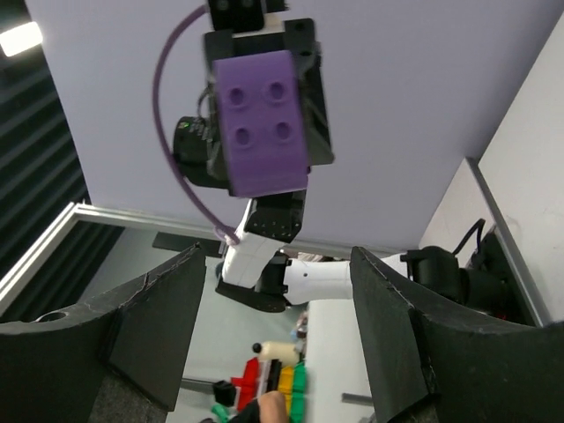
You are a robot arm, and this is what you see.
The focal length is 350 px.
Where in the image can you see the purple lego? (x=263, y=119)
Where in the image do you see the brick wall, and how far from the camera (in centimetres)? Can't see any brick wall
